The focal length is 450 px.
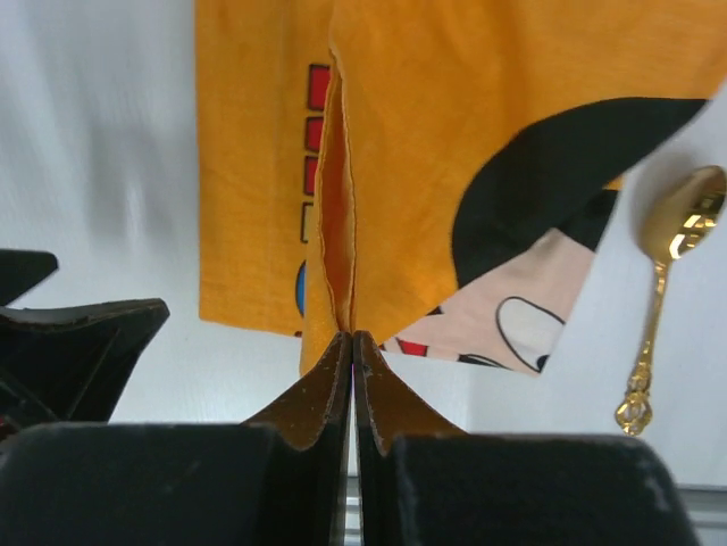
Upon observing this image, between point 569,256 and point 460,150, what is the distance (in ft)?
0.320

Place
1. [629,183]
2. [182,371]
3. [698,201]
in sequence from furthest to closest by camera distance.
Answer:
1. [182,371]
2. [629,183]
3. [698,201]

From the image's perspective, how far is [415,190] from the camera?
0.881 ft

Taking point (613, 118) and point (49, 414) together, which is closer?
point (49, 414)

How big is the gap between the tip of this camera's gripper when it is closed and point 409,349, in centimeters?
17.4

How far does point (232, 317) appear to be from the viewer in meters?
0.315

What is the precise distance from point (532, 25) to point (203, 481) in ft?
0.868

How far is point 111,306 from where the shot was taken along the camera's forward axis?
0.203m

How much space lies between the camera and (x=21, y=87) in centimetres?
26.1

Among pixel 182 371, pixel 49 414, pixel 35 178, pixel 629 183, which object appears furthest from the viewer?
pixel 182 371

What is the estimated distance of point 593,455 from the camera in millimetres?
33

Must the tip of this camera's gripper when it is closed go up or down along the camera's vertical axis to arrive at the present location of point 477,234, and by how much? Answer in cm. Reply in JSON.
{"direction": "up", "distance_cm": 4.6}

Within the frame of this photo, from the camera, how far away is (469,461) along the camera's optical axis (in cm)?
3.2

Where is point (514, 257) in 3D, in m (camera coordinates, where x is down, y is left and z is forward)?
(-0.012, -0.095, 0.279)

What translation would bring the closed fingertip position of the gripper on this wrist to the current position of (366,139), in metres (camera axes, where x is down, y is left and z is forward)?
(-0.099, -0.005, 0.106)

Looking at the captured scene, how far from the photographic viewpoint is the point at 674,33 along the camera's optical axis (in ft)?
0.746

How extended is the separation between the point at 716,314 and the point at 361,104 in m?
0.268

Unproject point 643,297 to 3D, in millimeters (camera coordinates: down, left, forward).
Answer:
(13, -184, 290)

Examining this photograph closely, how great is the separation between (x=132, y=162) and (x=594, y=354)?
1.091 ft

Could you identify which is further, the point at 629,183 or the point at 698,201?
the point at 629,183

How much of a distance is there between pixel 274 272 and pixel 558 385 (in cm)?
21.9

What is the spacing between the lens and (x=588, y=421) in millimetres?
334

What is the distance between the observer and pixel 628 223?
10.64 inches

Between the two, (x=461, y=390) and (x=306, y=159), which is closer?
(x=306, y=159)

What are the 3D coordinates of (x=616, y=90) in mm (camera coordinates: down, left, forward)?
(-101, -137, 239)

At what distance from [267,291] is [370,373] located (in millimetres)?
213

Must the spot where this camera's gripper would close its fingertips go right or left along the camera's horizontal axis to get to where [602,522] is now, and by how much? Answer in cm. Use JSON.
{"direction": "right", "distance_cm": 2.0}
